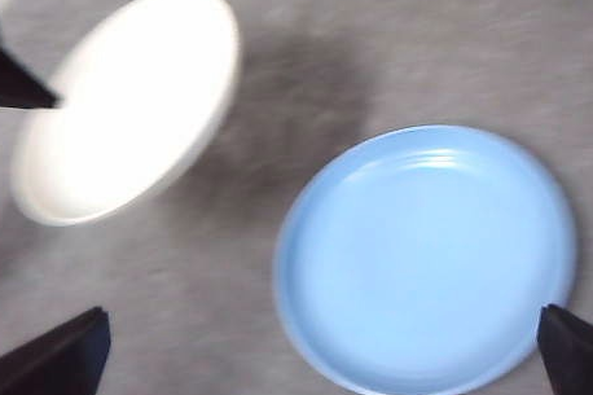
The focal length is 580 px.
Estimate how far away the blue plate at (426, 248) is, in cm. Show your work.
True span ≈ 20.2 cm
Opposite edges: (275, 262), (574, 262)
Span in the image = 574 − 275 = 299 px
Depth = focal length × true span ÷ span in the image = 580 × 20.2 ÷ 299 = 39.2 cm
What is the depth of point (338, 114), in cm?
50.3
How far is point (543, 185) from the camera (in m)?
0.390
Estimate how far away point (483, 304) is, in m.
0.382
